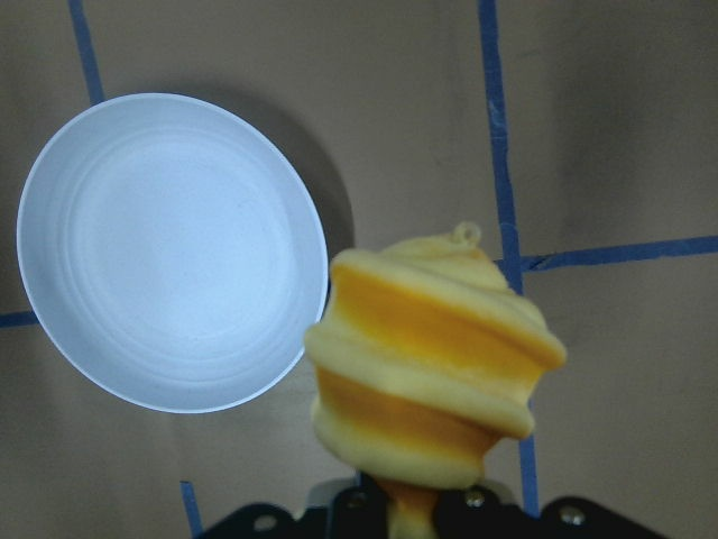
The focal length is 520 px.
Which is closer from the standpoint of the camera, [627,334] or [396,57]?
[396,57]

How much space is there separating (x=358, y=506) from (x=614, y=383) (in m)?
0.27

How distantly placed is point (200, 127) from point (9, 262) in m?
0.18

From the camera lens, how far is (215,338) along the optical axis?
35.2cm

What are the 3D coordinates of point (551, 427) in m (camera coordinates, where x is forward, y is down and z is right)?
(0.341, 0.103, 0.124)

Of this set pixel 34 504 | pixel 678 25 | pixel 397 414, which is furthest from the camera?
pixel 34 504

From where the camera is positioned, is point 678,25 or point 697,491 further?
point 697,491

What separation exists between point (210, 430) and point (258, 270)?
0.420ft

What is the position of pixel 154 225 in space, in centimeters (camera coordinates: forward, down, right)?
(34.2, -2.9, -13.6)

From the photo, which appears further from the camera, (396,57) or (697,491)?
(697,491)

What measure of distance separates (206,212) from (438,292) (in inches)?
9.63

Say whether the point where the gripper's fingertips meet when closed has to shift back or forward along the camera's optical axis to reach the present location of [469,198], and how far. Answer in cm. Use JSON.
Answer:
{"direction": "forward", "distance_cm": 15.3}

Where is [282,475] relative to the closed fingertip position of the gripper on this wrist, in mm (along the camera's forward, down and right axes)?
(217, 91, -69)

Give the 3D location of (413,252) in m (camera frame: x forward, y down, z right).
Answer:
(0.142, -0.005, 0.014)

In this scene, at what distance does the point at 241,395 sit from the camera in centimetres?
33.3

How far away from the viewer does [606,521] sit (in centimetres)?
10.3

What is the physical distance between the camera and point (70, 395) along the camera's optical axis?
1.254ft

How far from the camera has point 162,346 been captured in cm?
35.8

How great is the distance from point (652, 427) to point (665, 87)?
208 millimetres

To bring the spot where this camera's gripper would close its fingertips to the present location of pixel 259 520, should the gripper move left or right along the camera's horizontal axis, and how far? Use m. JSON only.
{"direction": "left", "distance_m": 0.032}

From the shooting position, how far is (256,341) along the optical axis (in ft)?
1.13

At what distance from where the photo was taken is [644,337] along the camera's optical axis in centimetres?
32.0

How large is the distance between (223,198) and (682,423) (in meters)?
0.33

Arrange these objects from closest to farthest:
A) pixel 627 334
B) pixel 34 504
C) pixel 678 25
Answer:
1. pixel 678 25
2. pixel 627 334
3. pixel 34 504

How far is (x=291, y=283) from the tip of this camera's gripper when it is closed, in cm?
18.9

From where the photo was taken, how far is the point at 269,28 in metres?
0.30

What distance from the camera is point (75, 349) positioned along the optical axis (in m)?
0.34
